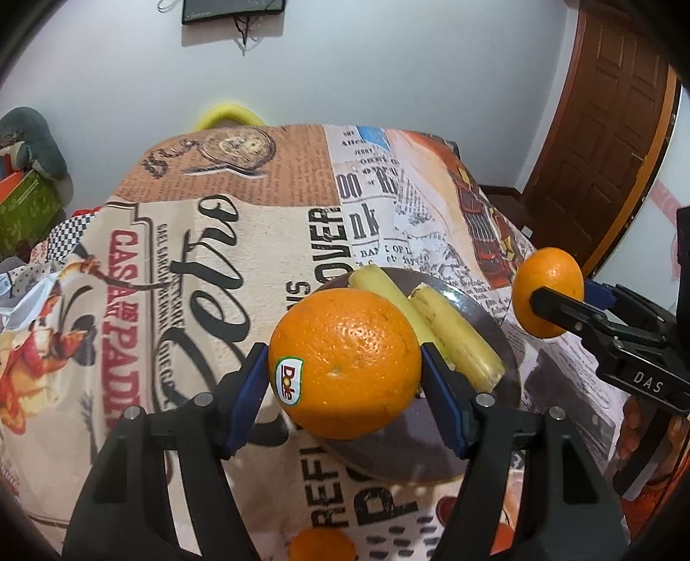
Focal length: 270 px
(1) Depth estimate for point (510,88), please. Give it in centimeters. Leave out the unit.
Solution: 110.1
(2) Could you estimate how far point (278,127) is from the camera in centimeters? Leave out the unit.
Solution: 43.6
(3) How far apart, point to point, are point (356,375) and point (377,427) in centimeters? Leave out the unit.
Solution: 2.7
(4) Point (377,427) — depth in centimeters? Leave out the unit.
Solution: 9.3
